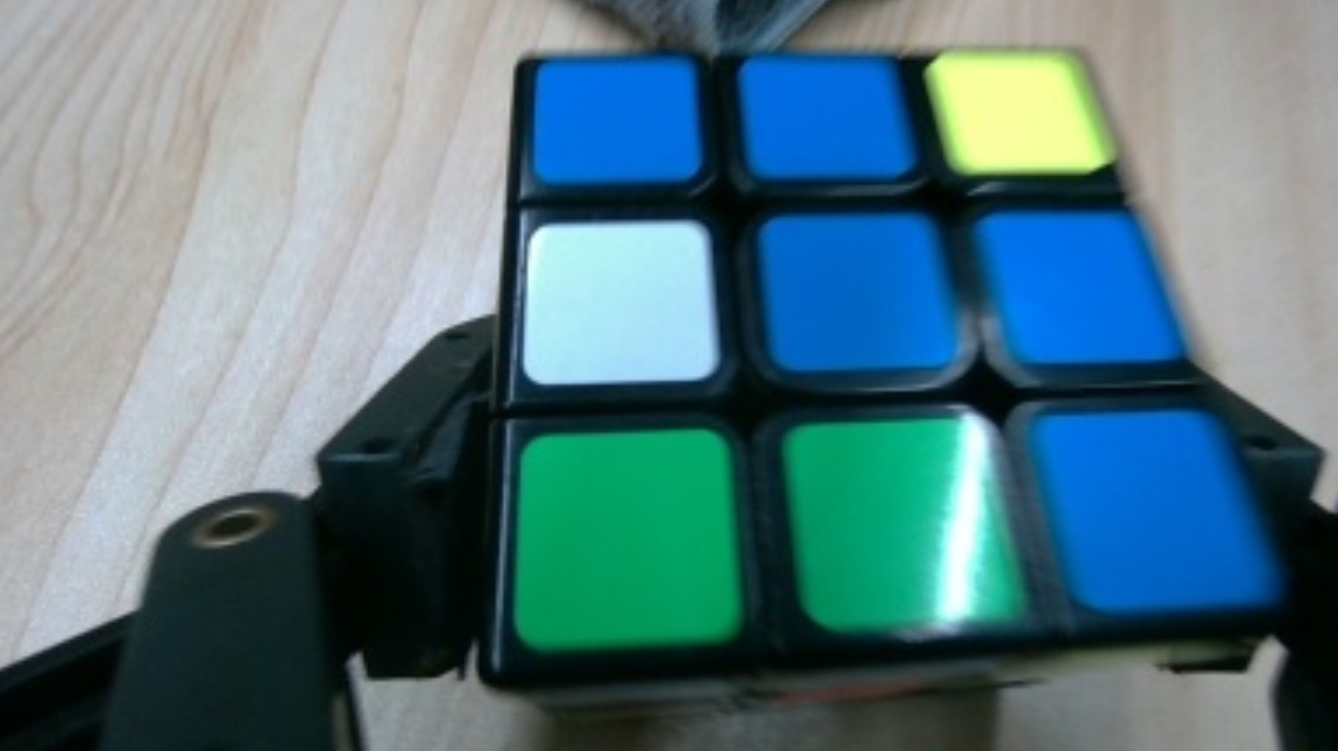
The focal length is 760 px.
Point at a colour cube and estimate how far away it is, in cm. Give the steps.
Pixel: (871, 476)
Edge pixels: (498, 381), (1193, 365)
Apparent size = √((1193 - 498)² + (381 - 365)²) = 695 px
Physical size ≈ 6.3 cm
Distance from the camera = focal length · physical size / apparent size = 760 · 6.3 / 695 = 6.9 cm
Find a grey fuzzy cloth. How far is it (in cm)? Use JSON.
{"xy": [710, 5], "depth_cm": 13.2}
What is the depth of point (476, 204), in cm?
13.2
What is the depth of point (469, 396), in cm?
7.6
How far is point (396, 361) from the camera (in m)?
0.118
